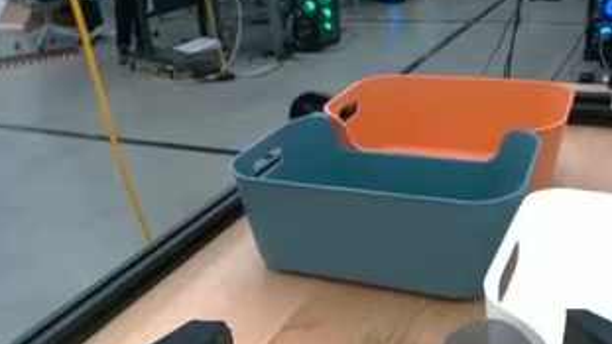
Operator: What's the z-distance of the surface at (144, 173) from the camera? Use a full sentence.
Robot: The surface at (144, 173) has a depth from the camera of 300 cm.
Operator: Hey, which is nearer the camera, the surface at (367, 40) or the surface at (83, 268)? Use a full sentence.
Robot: Depth-wise, of the surface at (367, 40) and the surface at (83, 268), the nearer is the surface at (83, 268).
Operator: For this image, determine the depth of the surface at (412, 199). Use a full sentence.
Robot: From where the picture was taken, the surface at (412, 199) is about 38 cm away.
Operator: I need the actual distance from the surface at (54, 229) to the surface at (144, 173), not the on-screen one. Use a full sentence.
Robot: Measured in 3D, the distance from the surface at (54, 229) to the surface at (144, 173) is 57 cm.
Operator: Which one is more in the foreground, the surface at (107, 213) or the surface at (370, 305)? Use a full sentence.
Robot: Looking at the surface at (107, 213) and the surface at (370, 305), the camera sits closer to the surface at (370, 305).
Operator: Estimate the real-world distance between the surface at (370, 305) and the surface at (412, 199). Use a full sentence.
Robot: The 3D distance between the surface at (370, 305) and the surface at (412, 199) comes to 8 cm.
